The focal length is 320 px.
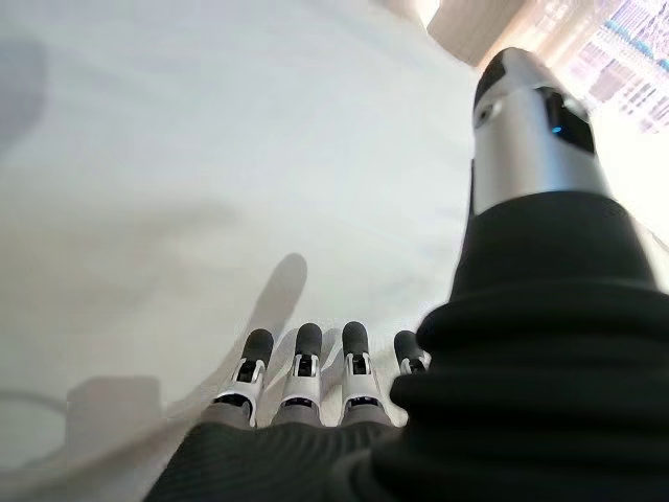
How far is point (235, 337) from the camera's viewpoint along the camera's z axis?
160 mm

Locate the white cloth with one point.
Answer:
(208, 157)
